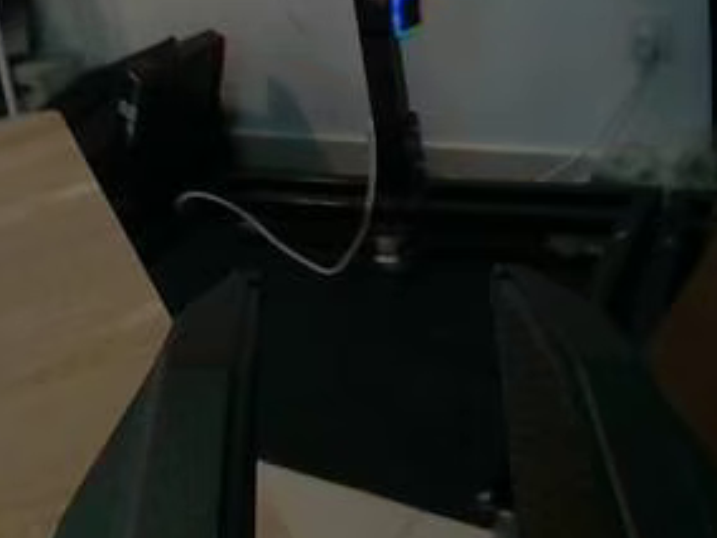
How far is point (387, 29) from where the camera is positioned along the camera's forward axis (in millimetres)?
1428

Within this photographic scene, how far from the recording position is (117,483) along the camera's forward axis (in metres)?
0.077

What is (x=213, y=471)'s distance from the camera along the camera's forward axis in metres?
0.077

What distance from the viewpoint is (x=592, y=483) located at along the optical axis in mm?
80

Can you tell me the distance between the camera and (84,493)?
8.0 cm

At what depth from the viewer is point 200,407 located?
8.3 centimetres

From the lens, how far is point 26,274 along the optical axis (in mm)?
522
